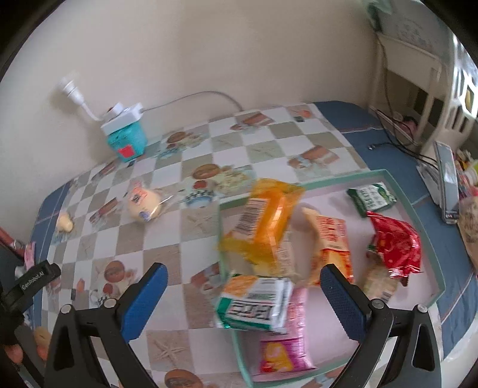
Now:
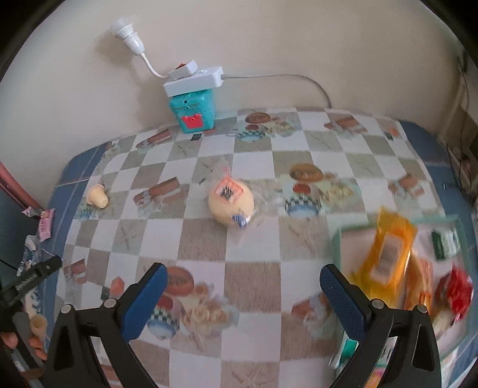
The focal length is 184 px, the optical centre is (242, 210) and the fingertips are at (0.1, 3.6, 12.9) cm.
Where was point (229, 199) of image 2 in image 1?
[137, 202]
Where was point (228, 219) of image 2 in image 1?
[139, 218]
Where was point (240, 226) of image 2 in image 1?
[147, 221]
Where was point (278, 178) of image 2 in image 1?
[183, 181]
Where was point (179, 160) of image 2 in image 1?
[118, 184]
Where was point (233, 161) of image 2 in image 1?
[153, 177]
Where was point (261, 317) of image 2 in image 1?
[168, 290]
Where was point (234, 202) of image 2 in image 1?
[140, 203]
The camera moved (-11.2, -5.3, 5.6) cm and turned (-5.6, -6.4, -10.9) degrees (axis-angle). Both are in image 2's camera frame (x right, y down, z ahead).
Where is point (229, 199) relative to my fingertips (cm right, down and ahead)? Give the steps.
In image 1: (137, 202)
Lens distortion: too large to triangulate
Depth by eye ≈ 21.0 cm
Right of the camera = (x - centre x) · depth / focal length = (229 - 242) · 21.0 / 184 = -1.5 cm
Down from the camera = (y - centre y) · depth / focal length = (199 - 210) · 21.0 / 184 = -1.3 cm
From the fingertips = (right, down, depth) - fingertips = (-1.5, -1.3, 21.0) - (0.1, 3.6, 12.9) = (-1.6, -4.9, 8.1) cm
If I closed now, would that point be between the fingertips? no
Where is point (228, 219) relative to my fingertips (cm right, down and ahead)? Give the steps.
In image 1: (139, 218)
Lens distortion: too large to triangulate
Depth by eye ≈ 21.0 cm
Right of the camera = (x - centre x) · depth / focal length = (228 - 242) · 21.0 / 184 = -1.6 cm
Down from the camera = (y - centre y) · depth / focal length = (219 - 210) · 21.0 / 184 = 1.0 cm
From the fingertips = (right, down, depth) - fingertips = (-1.6, 1.0, 21.0) - (0.1, 3.6, 12.9) = (-1.7, -2.6, 8.1) cm
If I closed now, would that point be between the fingertips? no
